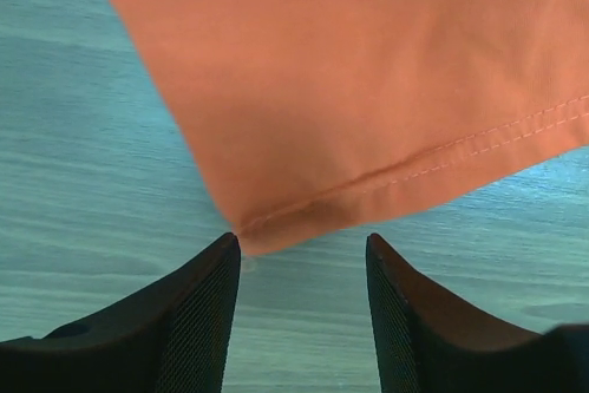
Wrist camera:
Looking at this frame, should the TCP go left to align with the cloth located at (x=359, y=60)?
No.
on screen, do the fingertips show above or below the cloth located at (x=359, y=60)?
Below.
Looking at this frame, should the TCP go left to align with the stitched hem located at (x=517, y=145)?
No.
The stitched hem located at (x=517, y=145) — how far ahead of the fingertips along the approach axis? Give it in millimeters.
33 mm.
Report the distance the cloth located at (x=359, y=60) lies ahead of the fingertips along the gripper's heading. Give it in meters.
0.043 m.
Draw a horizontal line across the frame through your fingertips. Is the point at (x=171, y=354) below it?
Yes.
